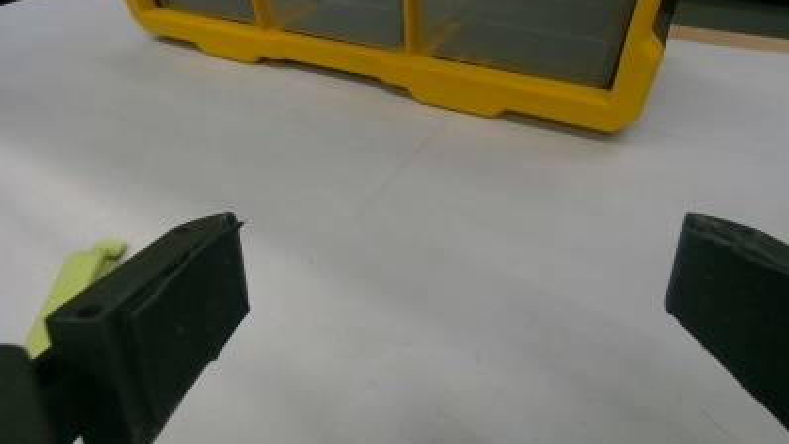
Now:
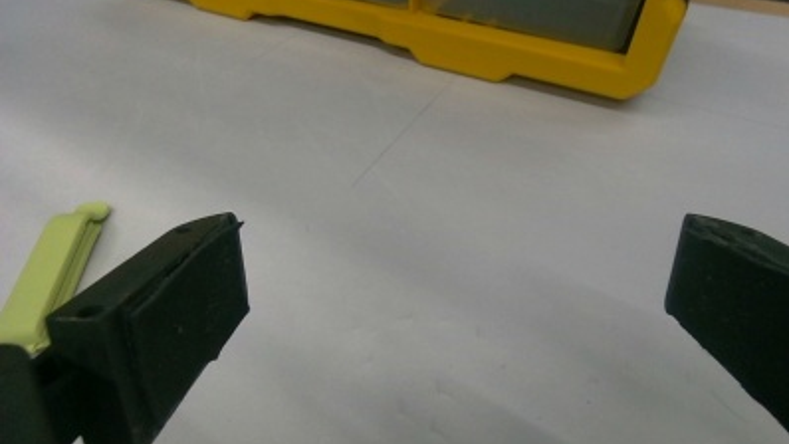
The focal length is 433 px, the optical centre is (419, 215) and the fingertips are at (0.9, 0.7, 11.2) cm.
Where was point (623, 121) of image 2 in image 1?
[612, 152]
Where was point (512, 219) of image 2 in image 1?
[507, 246]
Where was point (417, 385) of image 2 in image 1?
[417, 410]
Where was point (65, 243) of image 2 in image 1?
[84, 277]
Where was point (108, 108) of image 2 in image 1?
[122, 149]
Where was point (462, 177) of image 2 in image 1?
[460, 208]
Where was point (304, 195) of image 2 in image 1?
[308, 229]
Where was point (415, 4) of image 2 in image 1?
[412, 47]
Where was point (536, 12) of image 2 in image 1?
[525, 53]
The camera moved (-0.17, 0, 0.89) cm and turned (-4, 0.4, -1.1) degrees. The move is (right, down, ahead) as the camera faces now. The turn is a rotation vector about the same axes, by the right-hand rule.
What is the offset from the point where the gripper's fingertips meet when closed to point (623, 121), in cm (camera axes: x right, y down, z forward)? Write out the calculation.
In image 1: (612, 152)
Lens distortion: small
Corrected for the turn = (612, 152) rotated by (4, -0.4, 1.1) degrees = (612, 125)
Disparity in x = 612 - 623 = -11 px
Pixels from centre = 612 - 419 = 193 px
Depth = (focal length * move right - pixels from centre * move ahead) / disparity = (433 * (-0.17) - 193 * 0.89) / (-11) = (-73.61 - 171.77) / (-11) = -245.38 / (-11) = 22.3 cm
Right of the camera = (x - centre x) * depth / focal length = (623 - 419) * 22.3 / 433 = 10.5 cm
Down from the camera = (y - centre y) * depth / focal length = (121 - 215) * 22.3 / 433 = -4.8 cm
Offset = (right, down, depth) - fingertips = (10.5, -4.8, 22.3) - (0.9, 0.7, 11.2) = (9.6, -5.5, 11.1) cm
If I closed now, would that point be between the fingertips? no
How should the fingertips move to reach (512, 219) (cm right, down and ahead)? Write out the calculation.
In image 1: (507, 246)
Lens distortion: small
Corrected for the turn = (507, 246) rotated by (4, -0.4, 1.1) degrees = (503, 217)
Disparity in x = 503 - 512 = -9 px, too small to triangulate
Depth by eye ≈ 17.8 cm
Right of the camera = (x - centre x) * depth / focal length = (512 - 419) * 17.8 / 433 = 3.8 cm
Down from the camera = (y - centre y) * depth / focal length = (219 - 215) * 17.8 / 433 = 0.2 cm
Offset = (right, down, depth) - fingertips = (3.8, 0.2, 17.8) - (0.9, 0.7, 11.2) = (2.9, -0.5, 6.6) cm
If I closed now, would that point be between the fingertips? no
